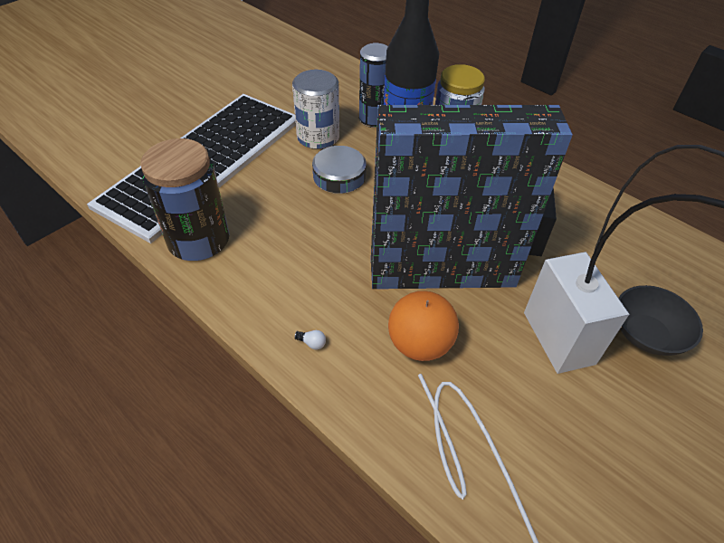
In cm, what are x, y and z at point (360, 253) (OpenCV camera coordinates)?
(-0.2, -2.5, 79.8)

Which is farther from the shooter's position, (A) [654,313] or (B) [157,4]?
(B) [157,4]

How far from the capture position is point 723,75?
1.971m

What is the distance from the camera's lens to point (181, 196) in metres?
0.687

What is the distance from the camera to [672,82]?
2.287 meters

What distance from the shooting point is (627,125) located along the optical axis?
2.089 meters

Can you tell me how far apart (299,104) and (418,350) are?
1.533 feet

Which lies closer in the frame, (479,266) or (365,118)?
(479,266)

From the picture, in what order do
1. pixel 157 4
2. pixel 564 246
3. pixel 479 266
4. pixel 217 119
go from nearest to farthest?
pixel 479 266, pixel 564 246, pixel 217 119, pixel 157 4

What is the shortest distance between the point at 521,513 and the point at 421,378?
0.179 metres

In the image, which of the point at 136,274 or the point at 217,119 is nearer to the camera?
the point at 217,119

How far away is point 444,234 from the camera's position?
679 millimetres

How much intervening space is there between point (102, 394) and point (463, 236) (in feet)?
3.440

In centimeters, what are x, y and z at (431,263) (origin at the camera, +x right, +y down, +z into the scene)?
(8.9, -1.0, 71.9)

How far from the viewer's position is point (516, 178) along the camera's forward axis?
2.014ft

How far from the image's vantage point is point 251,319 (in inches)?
28.39

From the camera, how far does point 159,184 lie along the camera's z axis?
2.218 feet

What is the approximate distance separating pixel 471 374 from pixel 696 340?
0.273 metres

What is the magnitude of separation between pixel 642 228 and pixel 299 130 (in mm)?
563

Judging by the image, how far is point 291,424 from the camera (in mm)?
1296

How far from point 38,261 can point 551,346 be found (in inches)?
58.57

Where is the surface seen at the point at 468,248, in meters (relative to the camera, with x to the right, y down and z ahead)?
(0.133, -0.029, 0.699)

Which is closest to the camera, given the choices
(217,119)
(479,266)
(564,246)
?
(479,266)
